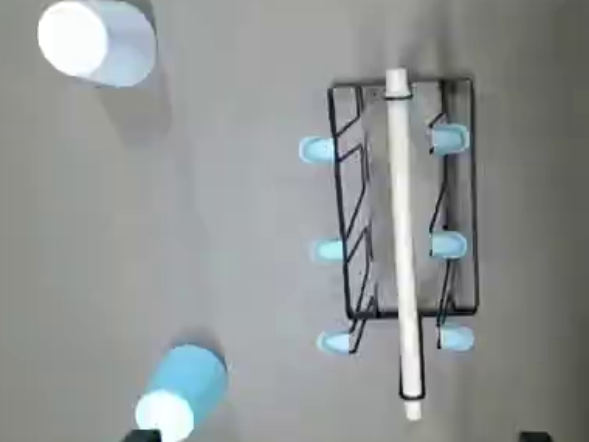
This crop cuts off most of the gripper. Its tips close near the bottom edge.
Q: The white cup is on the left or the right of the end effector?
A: left
